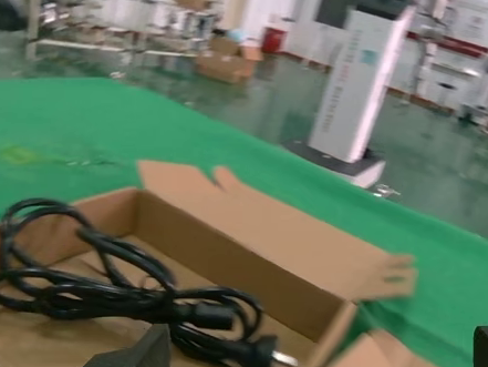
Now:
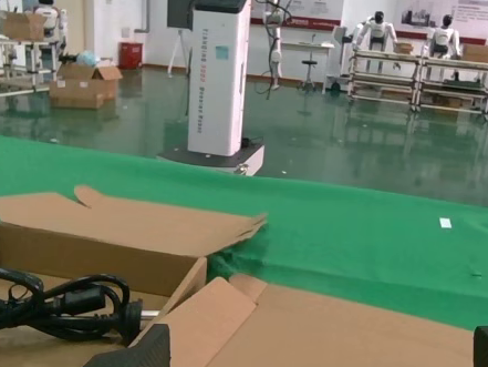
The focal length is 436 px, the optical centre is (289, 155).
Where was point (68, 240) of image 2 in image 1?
[205, 230]
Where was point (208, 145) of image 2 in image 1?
[330, 146]
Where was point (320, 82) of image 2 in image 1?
[452, 109]
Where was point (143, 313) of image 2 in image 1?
[276, 354]
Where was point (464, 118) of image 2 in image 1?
out of view
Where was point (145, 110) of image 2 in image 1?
[274, 95]
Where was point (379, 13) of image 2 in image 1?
out of view
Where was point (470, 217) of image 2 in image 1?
out of view
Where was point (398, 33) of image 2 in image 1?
out of view
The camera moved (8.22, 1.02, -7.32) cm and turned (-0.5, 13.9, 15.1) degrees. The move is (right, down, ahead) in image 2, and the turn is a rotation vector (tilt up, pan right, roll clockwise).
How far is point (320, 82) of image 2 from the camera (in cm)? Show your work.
Match in image 1: (452, 109)
Lens distortion: small
Without the rotation = (452, 109) rotated by (0.5, -13.9, -15.1) degrees = (324, 82)
Shift in x = 324 - 320 = 4 px, too small to triangulate
Depth by eye ~ 668.3 cm
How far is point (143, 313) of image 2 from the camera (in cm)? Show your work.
Match in image 1: (276, 354)
Lens distortion: small
Without the rotation = (276, 354) rotated by (0.5, -13.9, -15.1) degrees = (223, 364)
Shift in x = 223 - 143 = 80 px
Pixels from centre = 223 - 289 = -66 px
Depth = (focal length * move right - pixels from centre * move ahead) / shift = (436 * 8.22 - (-66) * (-7.32)) / 80 = (3583.92 - 483.12) / 80 = 3100.8 / 80 = 38.8 cm
